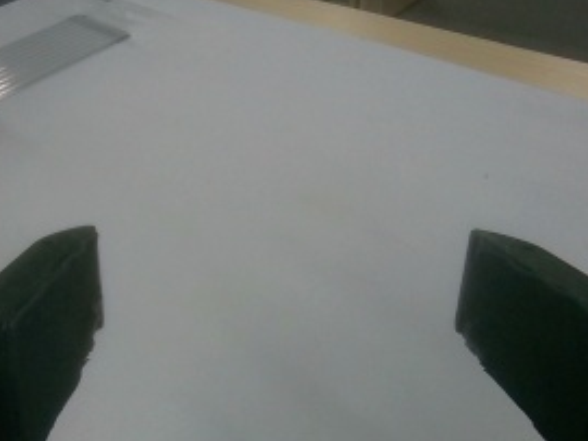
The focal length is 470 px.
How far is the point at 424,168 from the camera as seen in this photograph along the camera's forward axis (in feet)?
0.975

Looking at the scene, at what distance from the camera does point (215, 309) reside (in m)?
0.224

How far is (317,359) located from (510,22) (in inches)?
81.55

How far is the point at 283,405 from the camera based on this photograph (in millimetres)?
193

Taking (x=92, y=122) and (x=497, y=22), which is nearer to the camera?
(x=92, y=122)

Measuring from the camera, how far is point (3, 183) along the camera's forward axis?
287 mm

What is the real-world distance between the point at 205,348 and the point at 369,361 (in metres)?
0.072

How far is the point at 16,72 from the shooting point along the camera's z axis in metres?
0.366

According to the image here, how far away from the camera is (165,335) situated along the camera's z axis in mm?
213

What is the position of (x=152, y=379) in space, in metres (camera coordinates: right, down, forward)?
(-0.061, 0.069, 0.199)

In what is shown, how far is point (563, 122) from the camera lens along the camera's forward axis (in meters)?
0.329

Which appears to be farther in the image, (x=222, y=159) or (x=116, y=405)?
(x=222, y=159)

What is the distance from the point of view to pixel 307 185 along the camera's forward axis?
0.287 metres

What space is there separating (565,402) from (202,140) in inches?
10.93

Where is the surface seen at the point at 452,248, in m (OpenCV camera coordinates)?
(0.080, 0.015, 0.253)

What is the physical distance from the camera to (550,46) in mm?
1790

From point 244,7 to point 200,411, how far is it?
461 mm

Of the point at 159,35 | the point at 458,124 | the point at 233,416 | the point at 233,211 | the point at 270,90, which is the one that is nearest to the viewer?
the point at 233,416

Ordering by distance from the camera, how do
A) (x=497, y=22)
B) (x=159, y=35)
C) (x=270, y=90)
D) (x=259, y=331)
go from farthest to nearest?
(x=497, y=22) > (x=159, y=35) > (x=270, y=90) > (x=259, y=331)

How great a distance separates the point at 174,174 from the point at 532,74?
0.301 m

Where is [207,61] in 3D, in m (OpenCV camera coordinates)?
(-0.075, -0.136, 0.398)

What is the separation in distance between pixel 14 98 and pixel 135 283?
0.782 feet

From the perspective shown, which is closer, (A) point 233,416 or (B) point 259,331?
(A) point 233,416
